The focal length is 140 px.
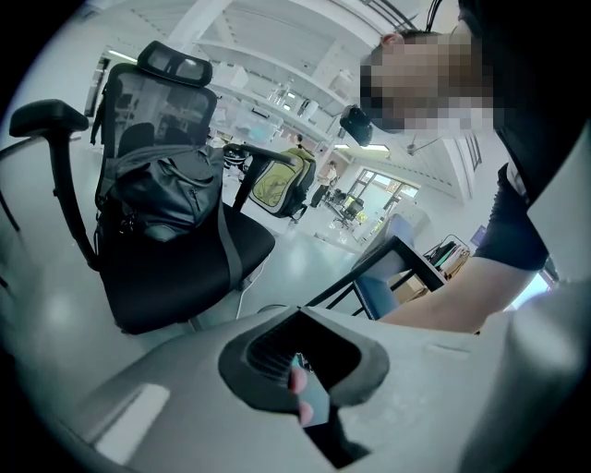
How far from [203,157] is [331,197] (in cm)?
564.8

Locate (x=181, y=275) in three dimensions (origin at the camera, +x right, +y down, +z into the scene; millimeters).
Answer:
(-240, 79, 241)

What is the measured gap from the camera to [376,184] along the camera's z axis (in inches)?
184.37

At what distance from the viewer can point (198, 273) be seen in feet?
0.879

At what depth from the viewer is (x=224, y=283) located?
0.998ft

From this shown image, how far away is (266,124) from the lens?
102.5cm

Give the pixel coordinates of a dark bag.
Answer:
(162, 194)

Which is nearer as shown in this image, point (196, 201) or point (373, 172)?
point (196, 201)

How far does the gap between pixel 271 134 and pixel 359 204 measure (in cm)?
395.6

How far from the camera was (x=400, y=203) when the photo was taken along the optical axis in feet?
10.090

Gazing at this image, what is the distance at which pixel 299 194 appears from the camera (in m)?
0.744

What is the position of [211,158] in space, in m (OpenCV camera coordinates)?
(-0.302, -0.286, 0.419)

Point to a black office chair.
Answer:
[175, 269]

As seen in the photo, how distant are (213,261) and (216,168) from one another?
348 millimetres

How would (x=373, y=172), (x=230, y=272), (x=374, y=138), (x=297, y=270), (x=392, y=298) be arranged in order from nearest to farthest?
(x=230, y=272) < (x=392, y=298) < (x=297, y=270) < (x=374, y=138) < (x=373, y=172)

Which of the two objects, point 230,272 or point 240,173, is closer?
point 230,272

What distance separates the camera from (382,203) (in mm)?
4259

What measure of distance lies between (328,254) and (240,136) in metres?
1.610

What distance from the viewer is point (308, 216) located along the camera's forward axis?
3.432m
